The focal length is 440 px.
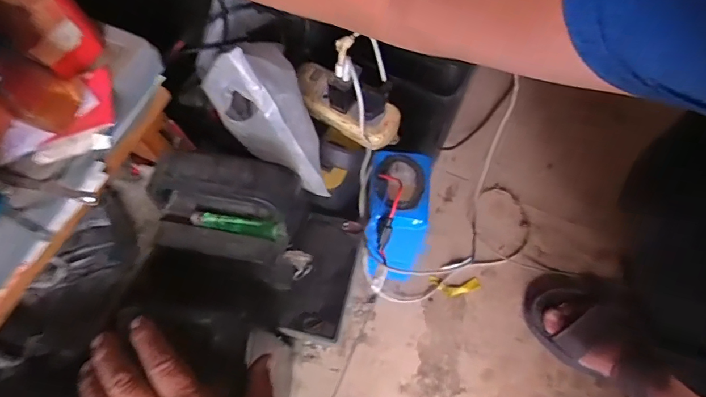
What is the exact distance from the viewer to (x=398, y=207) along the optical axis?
48.3cm

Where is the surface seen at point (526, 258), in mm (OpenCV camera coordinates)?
(300, 103, 754)

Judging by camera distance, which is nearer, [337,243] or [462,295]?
[337,243]

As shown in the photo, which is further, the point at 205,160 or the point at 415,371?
the point at 415,371

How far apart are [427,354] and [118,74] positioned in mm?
562

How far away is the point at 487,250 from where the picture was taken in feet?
2.409

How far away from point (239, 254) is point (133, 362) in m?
0.119

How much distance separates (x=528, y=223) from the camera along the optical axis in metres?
0.766

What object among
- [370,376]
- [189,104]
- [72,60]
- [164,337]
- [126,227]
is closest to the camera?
[164,337]

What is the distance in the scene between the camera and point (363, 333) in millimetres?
691

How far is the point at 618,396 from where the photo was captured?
664 mm

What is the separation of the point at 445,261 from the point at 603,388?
0.298 m

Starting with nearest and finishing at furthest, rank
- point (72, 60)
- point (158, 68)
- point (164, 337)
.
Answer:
1. point (164, 337)
2. point (72, 60)
3. point (158, 68)

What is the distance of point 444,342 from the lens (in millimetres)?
688

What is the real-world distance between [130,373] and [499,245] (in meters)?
0.600

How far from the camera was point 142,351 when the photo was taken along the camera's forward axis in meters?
0.307

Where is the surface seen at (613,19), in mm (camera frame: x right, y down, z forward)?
(110, -76, 184)

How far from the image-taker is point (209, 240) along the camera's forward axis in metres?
0.395

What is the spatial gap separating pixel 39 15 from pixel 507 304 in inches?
27.13

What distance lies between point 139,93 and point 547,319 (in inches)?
24.84

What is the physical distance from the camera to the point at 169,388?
295mm

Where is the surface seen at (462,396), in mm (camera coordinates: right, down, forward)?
(165, 300, 660)

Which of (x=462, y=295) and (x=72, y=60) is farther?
(x=462, y=295)
